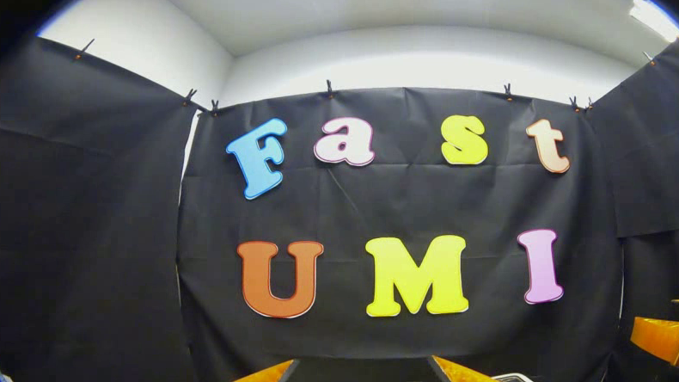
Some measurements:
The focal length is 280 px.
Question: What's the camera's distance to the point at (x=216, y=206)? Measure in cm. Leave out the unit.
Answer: 93.0

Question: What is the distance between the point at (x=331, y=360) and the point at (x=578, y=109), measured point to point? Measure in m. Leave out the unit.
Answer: 1.510

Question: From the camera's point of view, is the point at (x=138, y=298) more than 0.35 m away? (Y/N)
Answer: Y.

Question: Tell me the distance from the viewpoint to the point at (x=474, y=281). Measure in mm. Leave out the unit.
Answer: 731

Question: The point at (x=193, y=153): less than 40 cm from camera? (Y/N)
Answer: N.

